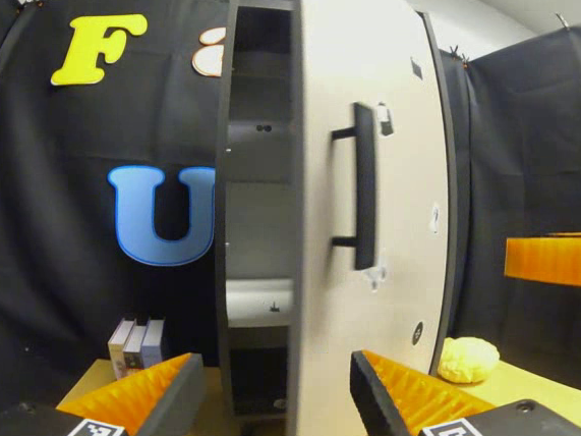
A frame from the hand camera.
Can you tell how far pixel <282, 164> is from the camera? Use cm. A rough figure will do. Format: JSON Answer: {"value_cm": 73}
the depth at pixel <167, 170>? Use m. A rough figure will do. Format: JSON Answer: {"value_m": 0.82}
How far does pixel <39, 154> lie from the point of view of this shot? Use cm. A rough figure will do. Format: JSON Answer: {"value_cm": 71}
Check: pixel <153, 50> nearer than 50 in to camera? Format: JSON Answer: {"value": true}
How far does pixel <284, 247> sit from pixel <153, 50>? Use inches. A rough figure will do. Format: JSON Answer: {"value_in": 31}
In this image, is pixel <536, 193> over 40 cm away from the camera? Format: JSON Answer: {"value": true}
